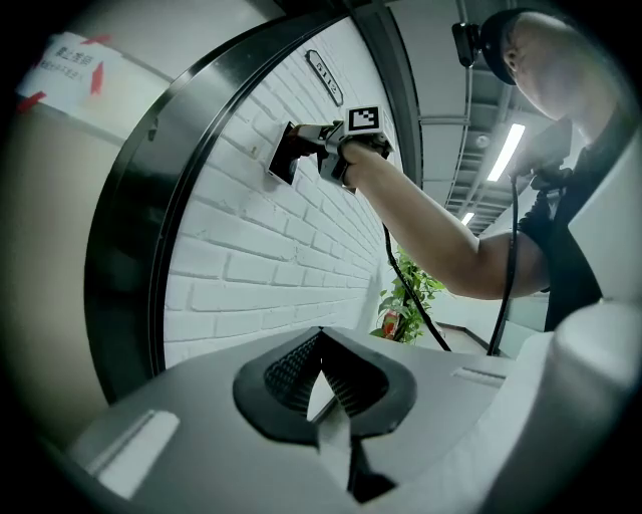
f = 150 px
- Give me the difference in range between point (339, 273) and point (205, 293), the first being farther.
- 46.3 centimetres
- When you look at this photo, can you tell me which of the two, point (402, 264) or point (405, 200), is positioned farther away from the camera that took it?
- point (402, 264)
- For this image, determine the depth of point (372, 168).
- 21.7 centimetres
- please estimate depth for point (224, 155)
- 22.2 centimetres
- Could you estimate how far point (217, 202) is from the camera?
- 23.5 centimetres
- how far point (224, 155) from point (372, 168)
- 26.7 centimetres
- what is distance between point (402, 264) and point (217, 202)
- 148.8 centimetres
